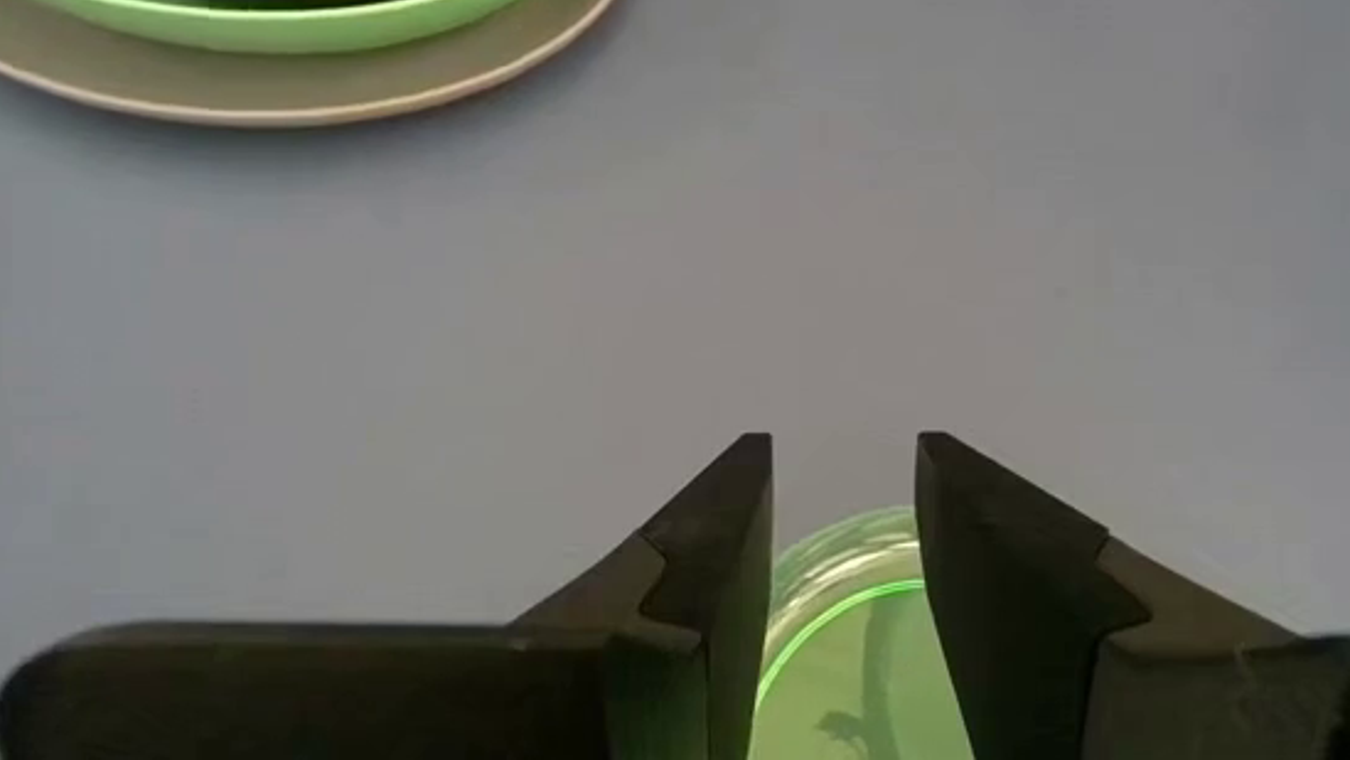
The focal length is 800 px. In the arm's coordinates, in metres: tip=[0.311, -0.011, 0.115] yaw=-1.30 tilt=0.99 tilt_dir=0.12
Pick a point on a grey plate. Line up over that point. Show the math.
Grey plate: at (116, 72)
Spot straight below the gripper: (706, 665)
Error right in the picture ≈ -0.197 m
Error up in the picture ≈ 0.160 m
Picture right, in the arm's axes = (cos(yaw), sin(yaw)) = (cos(-1.30), sin(-1.30)) = (0.267, -0.964)
Picture up, in the arm's axes = (-sin(yaw), cos(yaw)) = (0.964, 0.267)
Move = error right × picture right + error up × picture up = -0.197 × (0.267, -0.964) + 0.160 × (0.964, 0.267) = (0.102, 0.233) m
Target = tip + move = (0.311, -0.011) + (0.102, 0.233) = (0.413, 0.222) m
Length of the move = √(0.102² + 0.233²) = 0.254 m
Already lined up (within 0.02 m)? 0.254 ≥ 0.02, so no
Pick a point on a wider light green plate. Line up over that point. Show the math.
Wider light green plate: at (173, 11)
Spot straight below the gripper: (706, 665)
Error right in the picture ≈ -0.176 m
Error up in the picture ≈ 0.164 m
Picture right, in the arm's axes = (cos(yaw), sin(yaw)) = (cos(-1.30), sin(-1.30)) = (0.267, -0.964)
Picture up, in the arm's axes = (-sin(yaw), cos(yaw)) = (0.964, 0.267)
Move = error right × picture right + error up × picture up = -0.176 × (0.267, -0.964) + 0.164 × (0.964, 0.267) = (0.111, 0.213) m
Target = tip + move = (0.311, -0.011) + (0.111, 0.213) = (0.422, 0.202) m
Length of the move = √(0.111² + 0.213²) = 0.240 m
Already lined up (within 0.02 m)? 0.240 ≥ 0.02, so no
